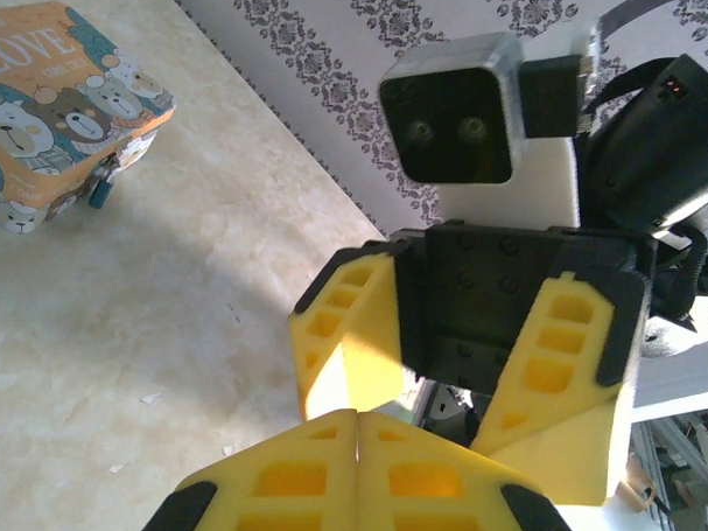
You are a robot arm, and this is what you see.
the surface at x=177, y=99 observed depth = 55 centimetres.
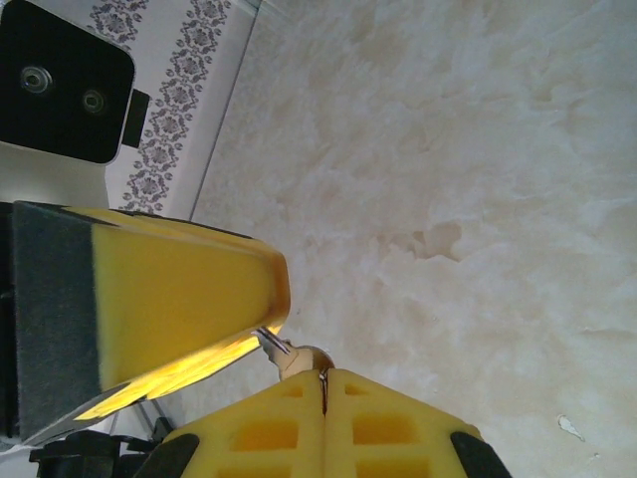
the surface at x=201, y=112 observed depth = 75 centimetres.
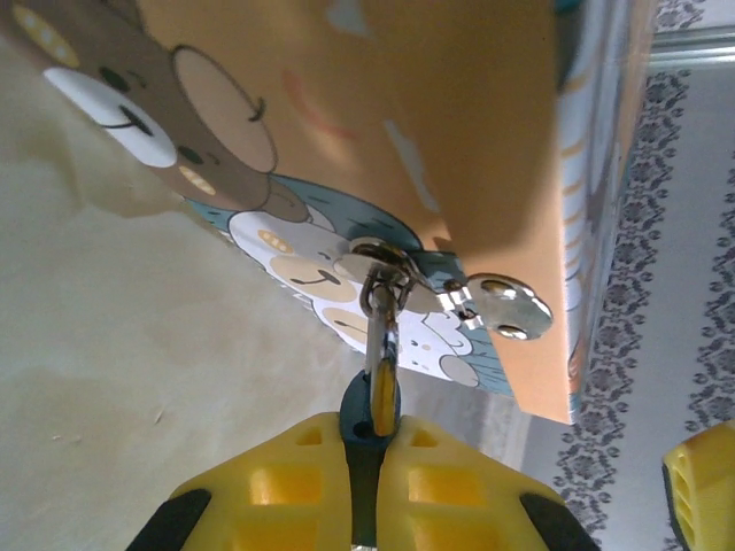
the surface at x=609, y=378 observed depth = 61 centimetres.
